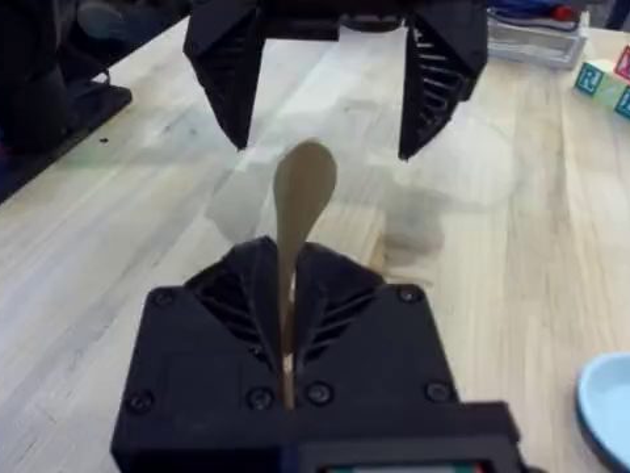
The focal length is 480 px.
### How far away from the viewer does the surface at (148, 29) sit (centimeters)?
143.6 centimeters

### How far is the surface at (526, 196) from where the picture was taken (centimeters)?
41.2 centimeters

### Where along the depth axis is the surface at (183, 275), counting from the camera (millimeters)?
324 millimeters

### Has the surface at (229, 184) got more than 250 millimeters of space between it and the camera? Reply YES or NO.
YES

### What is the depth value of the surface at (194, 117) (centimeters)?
47.8 centimeters

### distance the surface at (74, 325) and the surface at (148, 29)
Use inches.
54.6 inches

